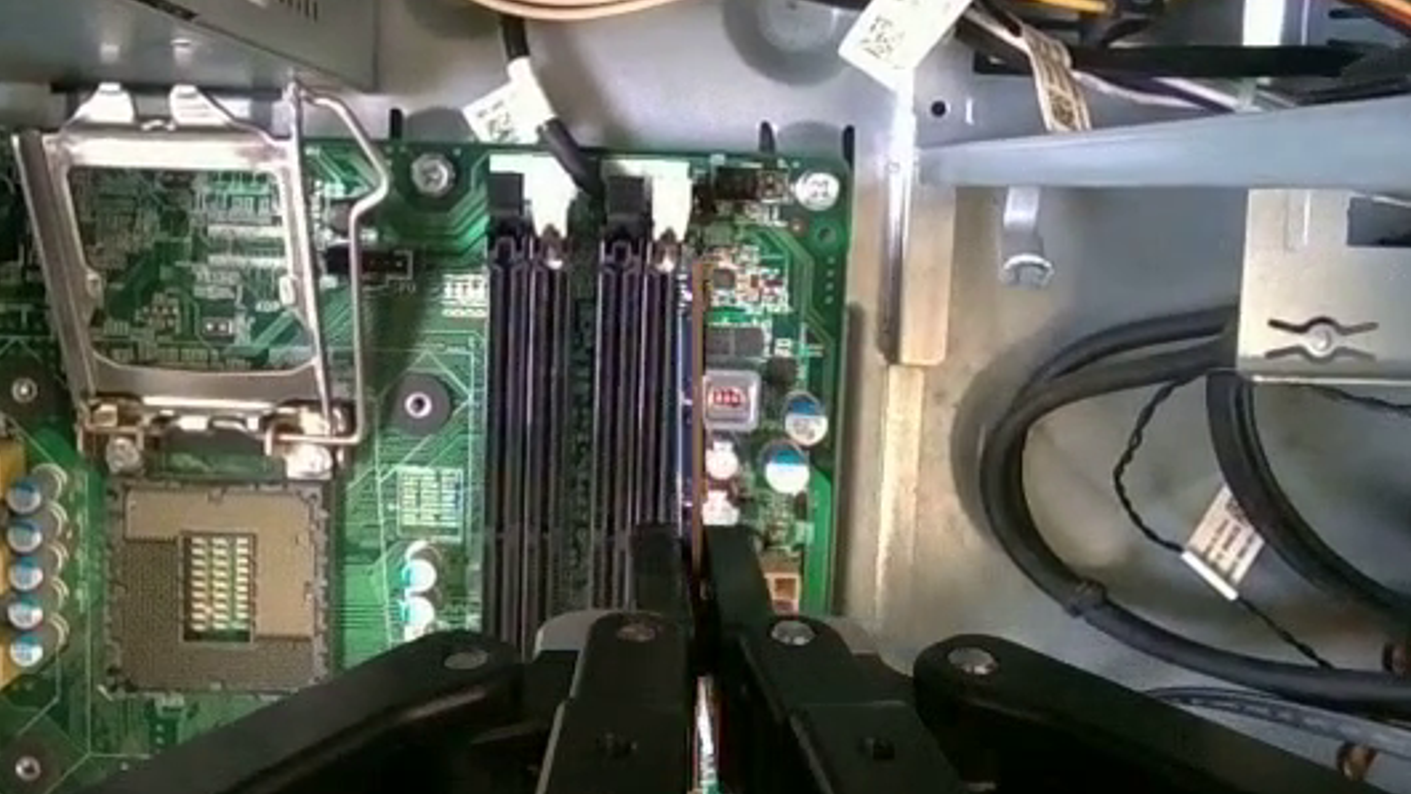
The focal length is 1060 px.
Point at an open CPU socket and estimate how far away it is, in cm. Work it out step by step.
Position in the image: (222, 582)
Edge pixels: (110, 588), (323, 588)
Size in pixels = 323 - 110 = 213 px
Actual size ≈ 4.1 cm
Distance = focal length · actual size / size in pixels = 1060 · 4.1 / 213 = 20.4 cm
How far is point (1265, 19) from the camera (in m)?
0.201
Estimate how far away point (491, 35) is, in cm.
20.4
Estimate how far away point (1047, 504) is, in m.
0.221
